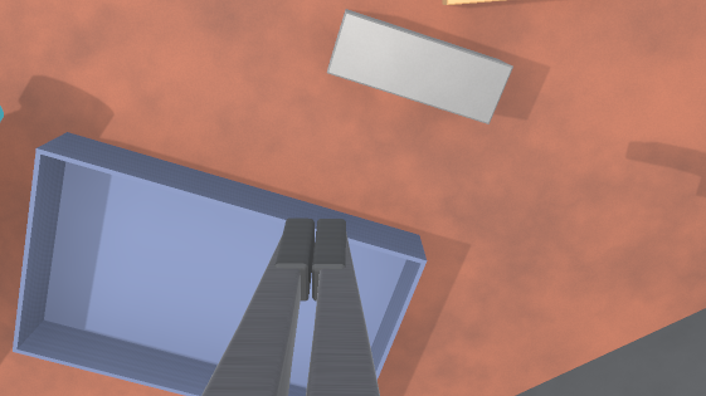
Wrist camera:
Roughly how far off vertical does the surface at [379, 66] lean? 90 degrees
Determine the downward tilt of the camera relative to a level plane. 68 degrees
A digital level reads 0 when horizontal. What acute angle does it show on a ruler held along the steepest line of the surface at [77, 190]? 0 degrees
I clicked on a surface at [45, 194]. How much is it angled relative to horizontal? 90 degrees
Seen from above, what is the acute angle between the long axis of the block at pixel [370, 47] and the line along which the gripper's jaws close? 17 degrees
